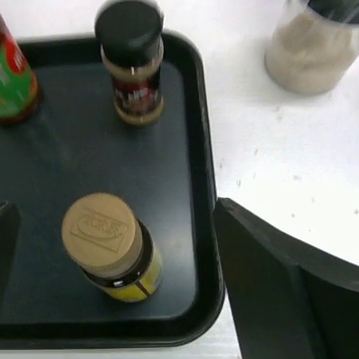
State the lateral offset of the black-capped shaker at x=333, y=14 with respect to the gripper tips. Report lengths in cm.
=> 13.1 cm to the right.
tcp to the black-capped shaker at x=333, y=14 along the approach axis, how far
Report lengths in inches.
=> 5.5 in.
